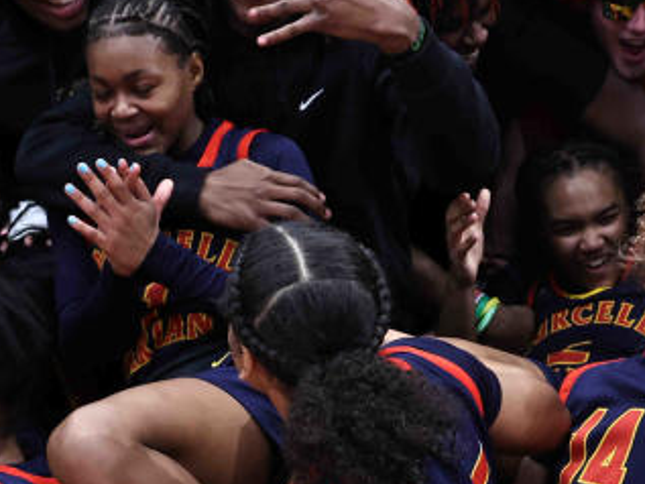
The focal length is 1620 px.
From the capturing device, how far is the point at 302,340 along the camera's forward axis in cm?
292

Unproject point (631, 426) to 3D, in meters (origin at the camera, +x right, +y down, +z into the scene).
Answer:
(0.62, 0.37, 3.21)

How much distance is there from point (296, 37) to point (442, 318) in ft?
2.77

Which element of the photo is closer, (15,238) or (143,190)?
(143,190)

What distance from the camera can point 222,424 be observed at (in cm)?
329

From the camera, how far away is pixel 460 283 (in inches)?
168

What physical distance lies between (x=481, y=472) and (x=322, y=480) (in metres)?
0.35

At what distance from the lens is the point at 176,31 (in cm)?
405

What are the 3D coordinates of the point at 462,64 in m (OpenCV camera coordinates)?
(0.35, -0.44, 4.02)

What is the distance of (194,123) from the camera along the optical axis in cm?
411

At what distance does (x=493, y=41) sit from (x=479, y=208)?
0.82 meters

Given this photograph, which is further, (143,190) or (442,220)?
(442,220)

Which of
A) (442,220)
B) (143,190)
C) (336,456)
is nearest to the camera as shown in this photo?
(336,456)

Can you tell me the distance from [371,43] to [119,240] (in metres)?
0.92

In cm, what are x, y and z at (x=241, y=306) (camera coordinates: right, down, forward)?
(-15, 12, 303)

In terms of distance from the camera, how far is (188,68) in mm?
4067

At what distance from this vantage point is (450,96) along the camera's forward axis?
396 cm

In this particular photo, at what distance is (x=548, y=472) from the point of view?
3.47 m

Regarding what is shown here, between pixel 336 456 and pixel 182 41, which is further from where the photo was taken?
pixel 182 41

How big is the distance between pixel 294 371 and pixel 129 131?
1286mm

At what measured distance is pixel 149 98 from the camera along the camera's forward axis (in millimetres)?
4002

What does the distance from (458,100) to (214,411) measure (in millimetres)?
1124

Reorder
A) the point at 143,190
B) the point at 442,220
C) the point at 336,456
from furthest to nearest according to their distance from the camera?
the point at 442,220 > the point at 143,190 > the point at 336,456
